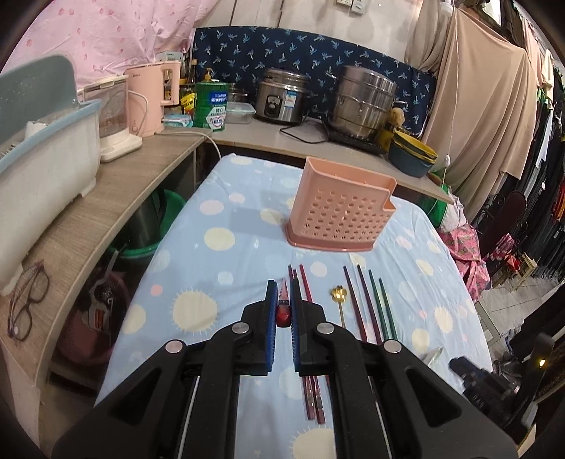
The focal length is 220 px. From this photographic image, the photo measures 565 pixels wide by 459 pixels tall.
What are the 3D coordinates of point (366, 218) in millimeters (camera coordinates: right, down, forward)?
(144, -19, 358)

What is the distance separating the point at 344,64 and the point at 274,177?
3.003 feet

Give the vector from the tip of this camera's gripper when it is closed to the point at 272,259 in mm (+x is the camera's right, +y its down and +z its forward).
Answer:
(-18, 15, 224)

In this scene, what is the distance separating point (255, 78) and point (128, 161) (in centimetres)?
93.5

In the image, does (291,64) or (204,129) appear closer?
(204,129)

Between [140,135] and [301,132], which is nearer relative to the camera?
[140,135]

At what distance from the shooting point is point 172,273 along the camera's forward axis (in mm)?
289

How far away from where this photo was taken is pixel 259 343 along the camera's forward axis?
2.79 inches

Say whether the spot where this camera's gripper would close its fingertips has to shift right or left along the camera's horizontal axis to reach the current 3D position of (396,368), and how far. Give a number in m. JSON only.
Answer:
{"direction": "right", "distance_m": 0.034}

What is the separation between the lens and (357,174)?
36.9cm

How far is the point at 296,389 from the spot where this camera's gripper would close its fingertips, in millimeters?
177

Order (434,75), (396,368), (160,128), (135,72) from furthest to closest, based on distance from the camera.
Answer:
1. (434,75)
2. (160,128)
3. (135,72)
4. (396,368)

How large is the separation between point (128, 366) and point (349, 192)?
0.391 m

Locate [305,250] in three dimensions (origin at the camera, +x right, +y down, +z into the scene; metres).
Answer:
(0.041, 0.038, 0.387)

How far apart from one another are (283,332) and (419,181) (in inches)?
35.31

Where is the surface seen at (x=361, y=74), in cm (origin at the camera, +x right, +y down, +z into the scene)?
(31.9, -63.2, 68.2)

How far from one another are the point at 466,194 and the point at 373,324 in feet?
4.559

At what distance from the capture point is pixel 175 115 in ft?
2.301

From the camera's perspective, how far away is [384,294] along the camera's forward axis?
34.3 cm

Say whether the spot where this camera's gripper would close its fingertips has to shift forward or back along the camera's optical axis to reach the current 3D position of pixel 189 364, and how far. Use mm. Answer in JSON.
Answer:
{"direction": "back", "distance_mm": 72}

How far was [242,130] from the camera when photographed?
77.6 centimetres

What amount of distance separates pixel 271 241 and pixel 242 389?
0.813 feet

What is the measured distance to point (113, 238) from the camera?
10.57 inches

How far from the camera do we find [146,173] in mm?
395

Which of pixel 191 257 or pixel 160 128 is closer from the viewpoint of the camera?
pixel 191 257

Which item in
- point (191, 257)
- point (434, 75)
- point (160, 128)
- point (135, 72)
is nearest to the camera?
point (191, 257)

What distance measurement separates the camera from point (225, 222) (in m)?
0.389
